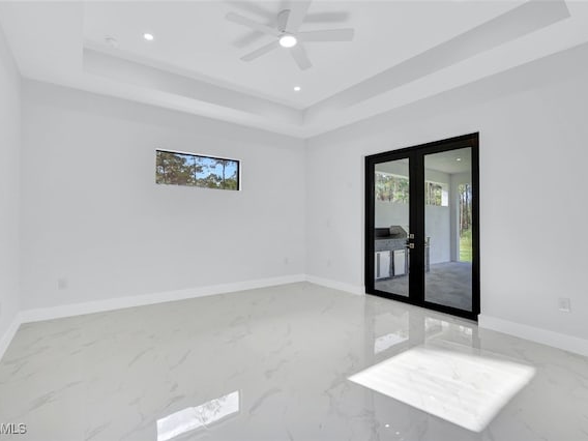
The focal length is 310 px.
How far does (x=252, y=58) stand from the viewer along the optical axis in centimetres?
332

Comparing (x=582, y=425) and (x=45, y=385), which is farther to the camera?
(x=45, y=385)

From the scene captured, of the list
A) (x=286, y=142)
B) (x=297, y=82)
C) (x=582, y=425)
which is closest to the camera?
(x=582, y=425)

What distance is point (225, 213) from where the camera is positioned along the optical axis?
17.2ft

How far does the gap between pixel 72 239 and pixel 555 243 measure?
5428 mm

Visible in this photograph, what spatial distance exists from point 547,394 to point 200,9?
4.17 m

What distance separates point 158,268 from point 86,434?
2.95 meters

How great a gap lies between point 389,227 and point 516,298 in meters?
1.92

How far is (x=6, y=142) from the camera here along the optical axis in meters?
2.97

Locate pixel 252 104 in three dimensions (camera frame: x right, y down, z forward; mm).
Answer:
(-651, -1798, 4832)

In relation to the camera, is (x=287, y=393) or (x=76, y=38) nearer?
(x=287, y=393)

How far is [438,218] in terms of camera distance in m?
4.32

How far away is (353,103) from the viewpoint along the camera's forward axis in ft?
14.8

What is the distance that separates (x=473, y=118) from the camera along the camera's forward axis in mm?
3778

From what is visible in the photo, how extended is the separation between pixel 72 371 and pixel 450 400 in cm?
285

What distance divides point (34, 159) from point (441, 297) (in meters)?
5.40

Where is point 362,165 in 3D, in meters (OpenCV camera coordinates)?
(1.12, -0.91, 5.18)

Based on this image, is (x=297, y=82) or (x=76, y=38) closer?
(x=76, y=38)

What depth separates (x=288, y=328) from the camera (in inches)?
140

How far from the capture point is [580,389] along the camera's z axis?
231 cm

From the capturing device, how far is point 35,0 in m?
2.40

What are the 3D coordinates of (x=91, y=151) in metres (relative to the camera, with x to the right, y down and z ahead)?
(-2.65, -0.90, 4.04)

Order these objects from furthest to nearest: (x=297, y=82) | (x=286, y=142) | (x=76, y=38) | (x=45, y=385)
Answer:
1. (x=286, y=142)
2. (x=297, y=82)
3. (x=76, y=38)
4. (x=45, y=385)
